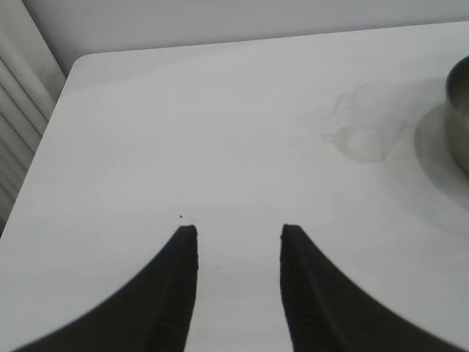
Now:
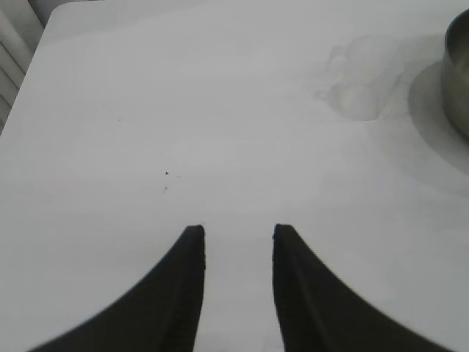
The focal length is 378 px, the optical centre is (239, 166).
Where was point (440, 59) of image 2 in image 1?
[443, 102]
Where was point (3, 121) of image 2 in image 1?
[26, 167]
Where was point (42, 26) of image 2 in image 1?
[65, 76]
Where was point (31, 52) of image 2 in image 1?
[54, 101]
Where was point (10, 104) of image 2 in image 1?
[34, 151]
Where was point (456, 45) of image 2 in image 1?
[457, 89]
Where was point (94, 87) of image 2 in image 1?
[111, 133]
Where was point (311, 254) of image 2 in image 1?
on the gripper
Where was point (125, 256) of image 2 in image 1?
hidden
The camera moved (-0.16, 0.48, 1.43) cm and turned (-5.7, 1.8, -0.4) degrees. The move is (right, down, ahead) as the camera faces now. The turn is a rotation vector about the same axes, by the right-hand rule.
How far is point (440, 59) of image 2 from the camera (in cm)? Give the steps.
In image 1: (443, 102)
Lens distortion: small
With the camera's turn undone = (443, 102) rotated by (5.7, -1.8, 0.4) degrees = (433, 65)
Shift in x = 433 - 440 = -7 px, too small to triangulate
Depth ≈ 50.3 cm
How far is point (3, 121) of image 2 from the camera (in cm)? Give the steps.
In image 1: (26, 167)
Lens distortion: small
With the camera's turn undone = (26, 167) rotated by (5.7, -1.8, 0.4) degrees = (9, 127)
Shift in x = 9 - 3 = 6 px, too small to triangulate
Depth ≈ 62.5 cm
